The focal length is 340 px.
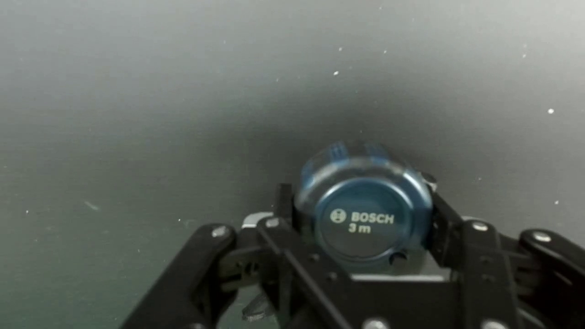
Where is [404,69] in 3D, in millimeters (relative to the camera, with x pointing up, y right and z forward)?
(54, 61, 187)

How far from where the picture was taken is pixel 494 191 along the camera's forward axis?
0.209 meters

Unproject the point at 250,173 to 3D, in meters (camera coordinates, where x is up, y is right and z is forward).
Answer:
(-0.005, -0.029, 0.221)

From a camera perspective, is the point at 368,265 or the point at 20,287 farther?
the point at 20,287

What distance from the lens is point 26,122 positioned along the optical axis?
22.1cm

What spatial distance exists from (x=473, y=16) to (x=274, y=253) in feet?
0.525

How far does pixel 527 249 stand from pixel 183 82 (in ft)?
0.613

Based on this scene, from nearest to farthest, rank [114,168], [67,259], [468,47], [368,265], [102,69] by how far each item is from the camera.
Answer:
1. [368,265]
2. [468,47]
3. [102,69]
4. [114,168]
5. [67,259]

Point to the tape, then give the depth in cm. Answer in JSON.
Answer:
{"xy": [363, 214], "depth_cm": 13.9}

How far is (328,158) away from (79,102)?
0.559ft

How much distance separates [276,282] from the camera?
11.4 centimetres

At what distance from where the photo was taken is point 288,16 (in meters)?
0.181

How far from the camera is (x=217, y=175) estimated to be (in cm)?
22.4

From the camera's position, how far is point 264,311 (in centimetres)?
19.9

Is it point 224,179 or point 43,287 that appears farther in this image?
point 43,287

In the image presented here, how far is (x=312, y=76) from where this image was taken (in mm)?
192

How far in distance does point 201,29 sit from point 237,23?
0.021m

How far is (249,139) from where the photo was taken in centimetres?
21.2
